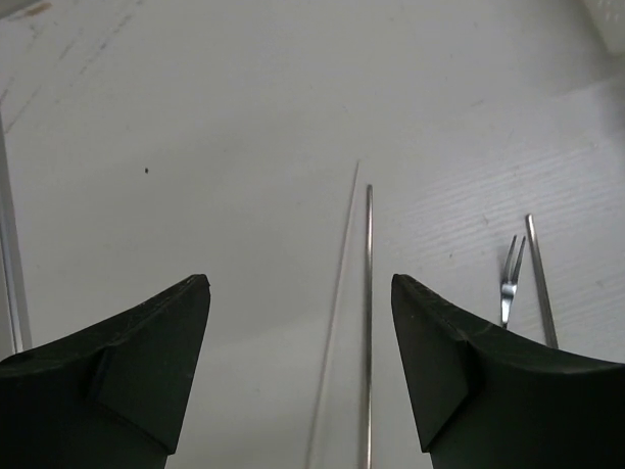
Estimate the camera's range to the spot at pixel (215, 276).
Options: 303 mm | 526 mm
303 mm
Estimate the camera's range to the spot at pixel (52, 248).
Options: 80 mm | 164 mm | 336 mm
336 mm
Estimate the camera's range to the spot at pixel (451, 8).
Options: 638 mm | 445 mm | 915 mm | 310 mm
310 mm
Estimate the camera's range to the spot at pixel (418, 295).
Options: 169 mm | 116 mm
116 mm
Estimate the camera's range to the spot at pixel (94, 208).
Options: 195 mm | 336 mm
336 mm
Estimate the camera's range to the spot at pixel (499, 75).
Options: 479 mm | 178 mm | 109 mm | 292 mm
292 mm
